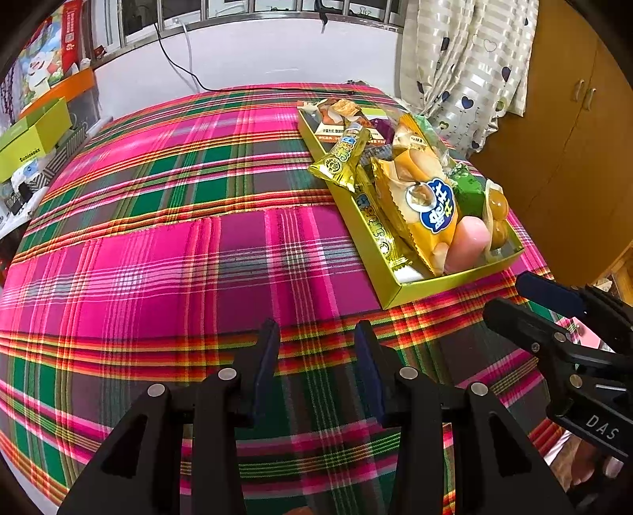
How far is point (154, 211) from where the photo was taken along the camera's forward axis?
19.9 cm

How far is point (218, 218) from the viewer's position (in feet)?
0.644

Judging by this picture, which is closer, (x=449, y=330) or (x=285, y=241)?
(x=449, y=330)

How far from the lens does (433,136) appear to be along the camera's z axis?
0.653ft

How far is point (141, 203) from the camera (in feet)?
0.674

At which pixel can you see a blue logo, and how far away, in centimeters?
[427,206], 14.3 centimeters

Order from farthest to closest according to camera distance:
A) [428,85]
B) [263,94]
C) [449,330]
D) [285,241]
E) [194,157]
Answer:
[428,85] → [263,94] → [194,157] → [285,241] → [449,330]

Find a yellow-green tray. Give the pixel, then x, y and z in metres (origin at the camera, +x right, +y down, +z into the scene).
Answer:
[431,285], at (0.074, 0.012, 0.141)

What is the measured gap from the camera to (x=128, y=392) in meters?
0.110

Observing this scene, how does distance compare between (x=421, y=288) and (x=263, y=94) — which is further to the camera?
(x=263, y=94)

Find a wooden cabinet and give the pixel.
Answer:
(574, 139)

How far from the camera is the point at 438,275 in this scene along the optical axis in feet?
0.536

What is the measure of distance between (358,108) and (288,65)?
0.549m

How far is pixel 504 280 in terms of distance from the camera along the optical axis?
0.182 metres

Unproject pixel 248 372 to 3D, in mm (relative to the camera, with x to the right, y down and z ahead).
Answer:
(-24, 38, 79)

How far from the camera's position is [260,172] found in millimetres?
237

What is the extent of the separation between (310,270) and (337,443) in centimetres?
11.7

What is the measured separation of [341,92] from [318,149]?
36.4cm

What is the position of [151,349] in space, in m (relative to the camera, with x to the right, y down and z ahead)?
(-0.110, 0.056, 0.130)

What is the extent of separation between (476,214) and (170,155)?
36.2 centimetres

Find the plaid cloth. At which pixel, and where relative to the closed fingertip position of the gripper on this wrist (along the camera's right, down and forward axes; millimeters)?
(158, 246), offset (-133, -52, 46)
